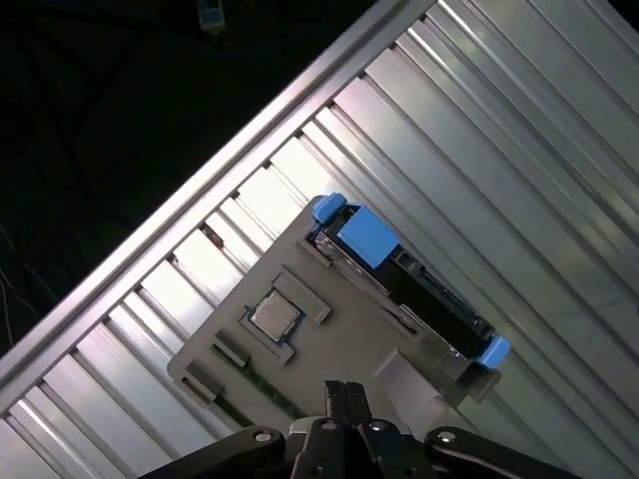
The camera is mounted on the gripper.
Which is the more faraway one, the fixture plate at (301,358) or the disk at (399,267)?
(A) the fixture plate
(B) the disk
A
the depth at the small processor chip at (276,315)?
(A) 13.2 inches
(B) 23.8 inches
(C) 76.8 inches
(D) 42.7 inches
A
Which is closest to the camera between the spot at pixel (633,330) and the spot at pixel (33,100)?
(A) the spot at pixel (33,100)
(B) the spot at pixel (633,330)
B
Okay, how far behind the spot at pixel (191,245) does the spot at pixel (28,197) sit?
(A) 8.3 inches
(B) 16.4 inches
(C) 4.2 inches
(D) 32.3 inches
D
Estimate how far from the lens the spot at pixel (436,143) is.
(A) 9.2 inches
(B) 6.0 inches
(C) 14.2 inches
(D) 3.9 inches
C
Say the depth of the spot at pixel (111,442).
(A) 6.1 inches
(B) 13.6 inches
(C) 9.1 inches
B
